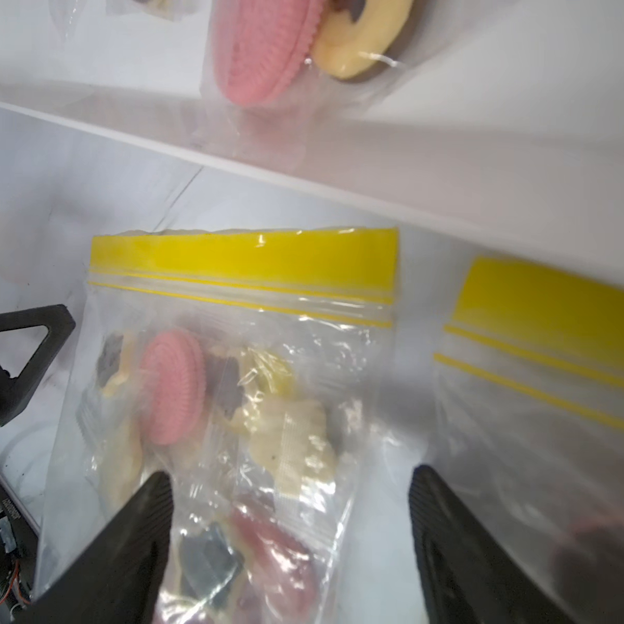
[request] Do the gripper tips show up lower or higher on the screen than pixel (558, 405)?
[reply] lower
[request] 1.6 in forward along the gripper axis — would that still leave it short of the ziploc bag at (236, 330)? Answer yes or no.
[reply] yes
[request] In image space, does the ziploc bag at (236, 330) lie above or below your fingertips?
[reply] above
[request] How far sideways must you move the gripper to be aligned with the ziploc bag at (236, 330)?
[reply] left: 0.8 in
